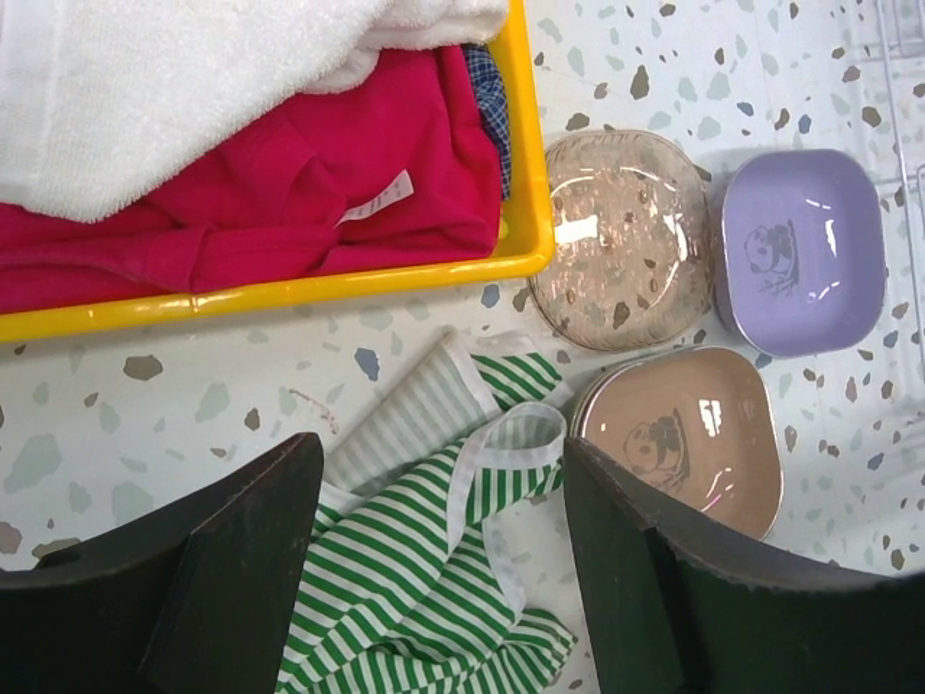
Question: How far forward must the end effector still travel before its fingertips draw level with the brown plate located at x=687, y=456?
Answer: Roughly 12.6 cm.

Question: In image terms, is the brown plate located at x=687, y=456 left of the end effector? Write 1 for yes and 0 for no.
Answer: 0

